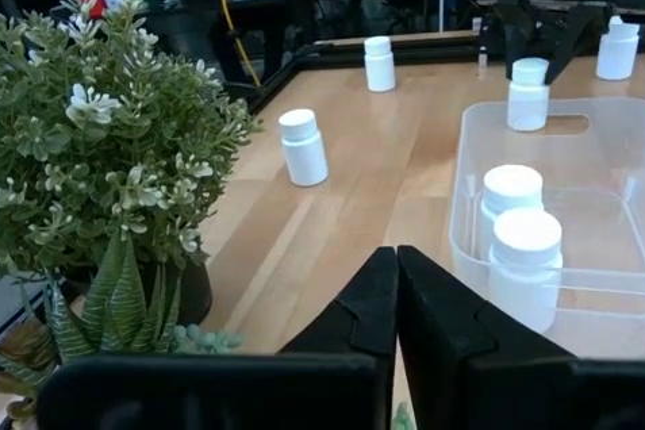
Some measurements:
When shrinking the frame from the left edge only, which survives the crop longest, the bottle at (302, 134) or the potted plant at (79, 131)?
The bottle.
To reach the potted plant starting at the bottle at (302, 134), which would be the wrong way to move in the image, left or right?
Right.
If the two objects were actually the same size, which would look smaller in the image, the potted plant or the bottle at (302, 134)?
The bottle.
